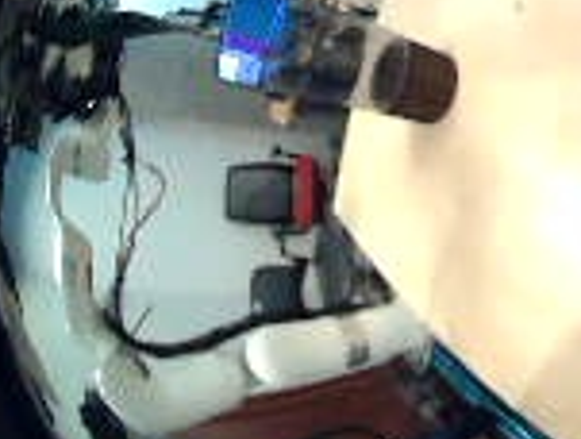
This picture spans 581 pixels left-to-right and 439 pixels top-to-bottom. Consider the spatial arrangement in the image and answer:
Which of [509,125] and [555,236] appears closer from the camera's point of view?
[555,236]

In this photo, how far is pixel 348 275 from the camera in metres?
1.480

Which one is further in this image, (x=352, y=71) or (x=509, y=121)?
(x=352, y=71)

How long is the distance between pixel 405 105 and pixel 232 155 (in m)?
2.388

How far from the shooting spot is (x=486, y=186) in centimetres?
29.1

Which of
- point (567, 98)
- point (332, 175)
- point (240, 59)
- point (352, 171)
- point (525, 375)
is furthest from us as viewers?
point (332, 175)

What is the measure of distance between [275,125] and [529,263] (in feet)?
8.788

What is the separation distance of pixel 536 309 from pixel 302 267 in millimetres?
1695

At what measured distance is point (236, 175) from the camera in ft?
7.990

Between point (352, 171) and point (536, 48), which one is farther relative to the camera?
point (352, 171)

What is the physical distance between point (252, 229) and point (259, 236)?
8.2cm

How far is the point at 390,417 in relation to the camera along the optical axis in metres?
1.540

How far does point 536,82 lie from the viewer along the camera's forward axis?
0.204 m

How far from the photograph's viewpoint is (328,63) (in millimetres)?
313

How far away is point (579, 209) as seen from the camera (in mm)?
170

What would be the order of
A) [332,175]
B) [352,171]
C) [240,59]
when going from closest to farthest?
[352,171], [240,59], [332,175]

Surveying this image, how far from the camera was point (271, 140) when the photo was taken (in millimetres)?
2730

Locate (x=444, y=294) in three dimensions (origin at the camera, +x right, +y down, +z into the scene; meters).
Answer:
(0.207, 0.118, 0.389)

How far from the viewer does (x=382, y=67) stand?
31.5 centimetres

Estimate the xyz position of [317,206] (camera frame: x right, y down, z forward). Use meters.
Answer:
(0.181, -0.090, 2.094)

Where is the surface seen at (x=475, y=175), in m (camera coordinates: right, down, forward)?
(0.220, -0.052, 0.310)

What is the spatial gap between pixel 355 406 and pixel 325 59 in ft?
5.768

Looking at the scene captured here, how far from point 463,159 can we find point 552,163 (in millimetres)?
140
